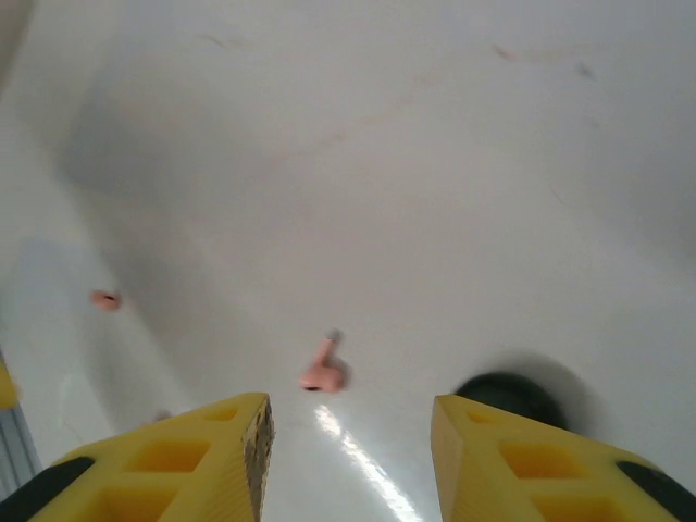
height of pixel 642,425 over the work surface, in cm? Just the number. 0.0
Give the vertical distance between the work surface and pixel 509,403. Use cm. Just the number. 2.0
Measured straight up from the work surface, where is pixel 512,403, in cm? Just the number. 2.0
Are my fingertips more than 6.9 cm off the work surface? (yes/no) yes
